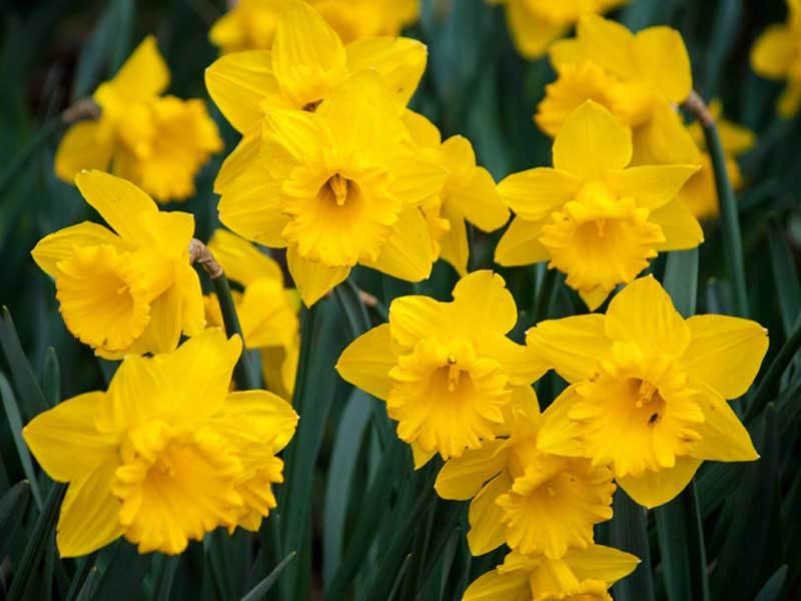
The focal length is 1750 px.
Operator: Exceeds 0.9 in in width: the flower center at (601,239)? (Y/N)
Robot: Y
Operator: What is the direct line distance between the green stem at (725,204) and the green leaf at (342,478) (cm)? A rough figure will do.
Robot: About 20 cm.
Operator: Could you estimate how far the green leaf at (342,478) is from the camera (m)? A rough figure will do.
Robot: That's 0.73 m.
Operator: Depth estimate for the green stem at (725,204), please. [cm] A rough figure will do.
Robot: Its depth is about 73 cm.
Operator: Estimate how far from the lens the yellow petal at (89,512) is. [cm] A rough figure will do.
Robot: The yellow petal at (89,512) sits about 57 cm away.
